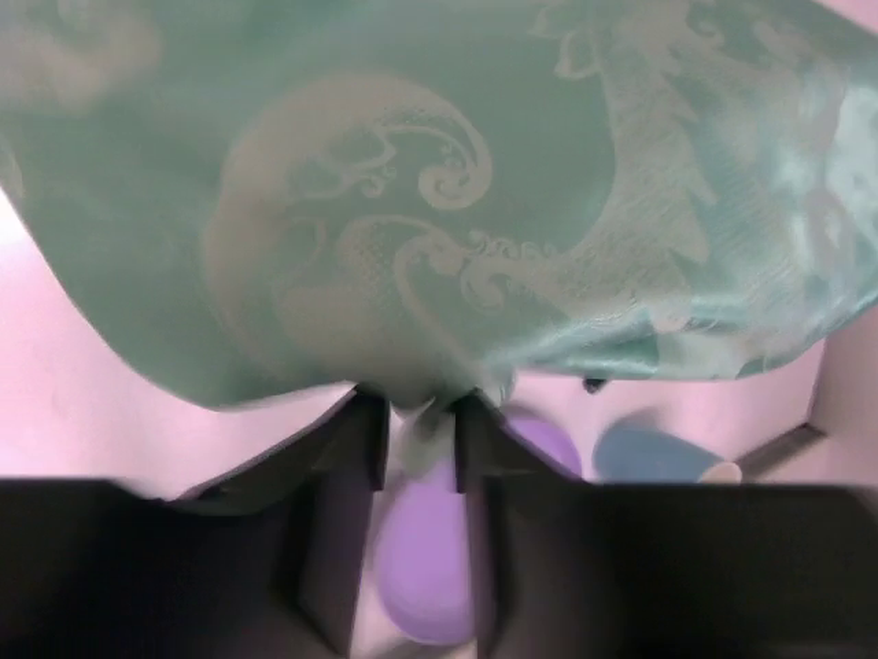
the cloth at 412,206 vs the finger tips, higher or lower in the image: higher
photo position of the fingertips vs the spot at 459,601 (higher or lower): higher
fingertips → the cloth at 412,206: 5.2 cm
